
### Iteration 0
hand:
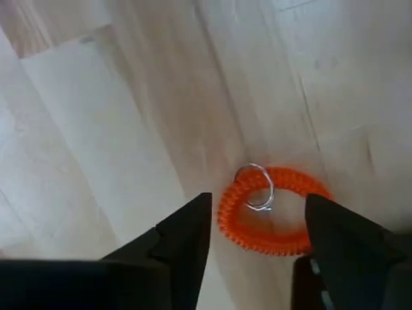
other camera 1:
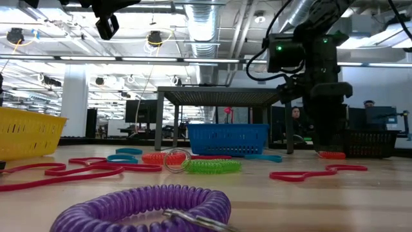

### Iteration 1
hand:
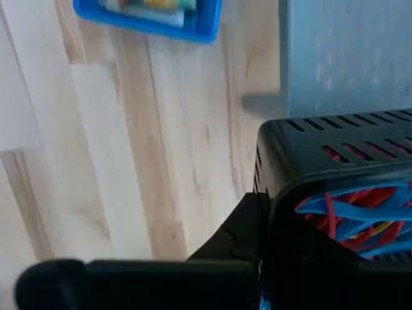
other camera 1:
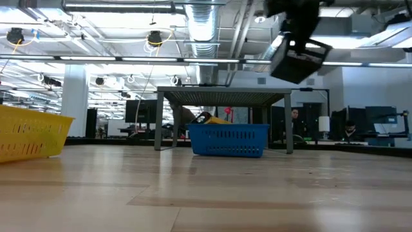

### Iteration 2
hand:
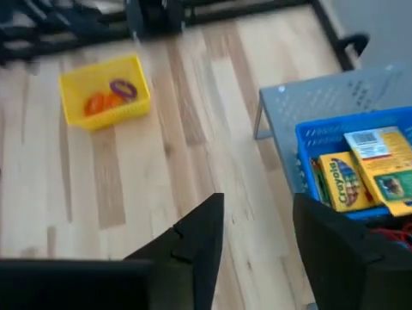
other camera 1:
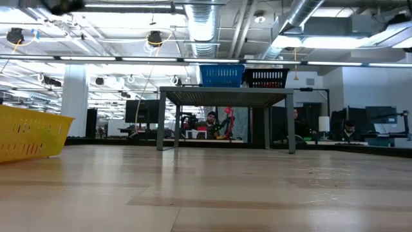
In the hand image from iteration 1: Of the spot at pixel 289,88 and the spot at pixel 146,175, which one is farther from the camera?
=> the spot at pixel 146,175
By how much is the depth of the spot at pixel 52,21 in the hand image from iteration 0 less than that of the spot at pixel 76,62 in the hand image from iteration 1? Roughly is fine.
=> 17 centimeters
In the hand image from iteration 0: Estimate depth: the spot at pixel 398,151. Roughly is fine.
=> about 12 centimeters
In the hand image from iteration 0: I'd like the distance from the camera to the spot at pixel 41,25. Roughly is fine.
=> about 12 centimeters
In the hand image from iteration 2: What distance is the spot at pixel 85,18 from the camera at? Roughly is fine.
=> about 63 centimeters
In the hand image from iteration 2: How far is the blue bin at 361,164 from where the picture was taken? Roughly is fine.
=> about 31 centimeters
